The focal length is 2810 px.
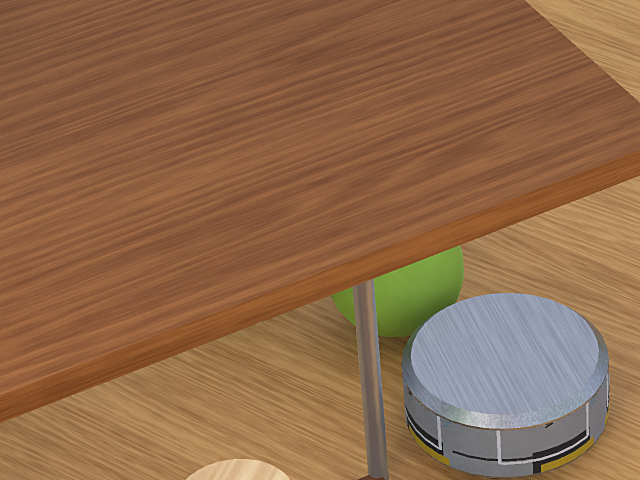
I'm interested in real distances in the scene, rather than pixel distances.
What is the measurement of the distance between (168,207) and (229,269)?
35mm

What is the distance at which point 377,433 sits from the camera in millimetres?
1123

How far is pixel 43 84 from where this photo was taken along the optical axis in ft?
2.774

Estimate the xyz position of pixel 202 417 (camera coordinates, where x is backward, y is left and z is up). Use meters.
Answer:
(-1.188, 0.050, -0.075)

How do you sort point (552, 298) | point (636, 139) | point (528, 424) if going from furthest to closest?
point (552, 298) > point (528, 424) > point (636, 139)

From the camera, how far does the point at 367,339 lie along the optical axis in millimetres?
1092

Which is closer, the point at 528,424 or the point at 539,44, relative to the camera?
the point at 539,44

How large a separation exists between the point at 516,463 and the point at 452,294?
96 mm

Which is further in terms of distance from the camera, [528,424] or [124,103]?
[528,424]

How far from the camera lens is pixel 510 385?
113.7cm

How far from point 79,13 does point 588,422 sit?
353mm

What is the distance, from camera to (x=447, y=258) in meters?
1.194

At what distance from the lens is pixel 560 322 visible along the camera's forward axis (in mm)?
1166

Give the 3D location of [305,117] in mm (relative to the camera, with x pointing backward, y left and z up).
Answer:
(-822, 4, 36)

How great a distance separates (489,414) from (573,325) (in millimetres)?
64

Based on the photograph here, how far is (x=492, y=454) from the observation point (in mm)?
1132

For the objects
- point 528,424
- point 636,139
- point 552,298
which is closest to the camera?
point 636,139

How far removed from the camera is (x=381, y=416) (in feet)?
3.671

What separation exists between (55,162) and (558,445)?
14.91 inches

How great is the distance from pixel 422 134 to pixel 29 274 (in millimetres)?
123

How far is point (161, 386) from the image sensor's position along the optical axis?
1206mm

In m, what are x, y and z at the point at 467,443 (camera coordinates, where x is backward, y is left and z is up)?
(-1.132, -0.059, -0.082)
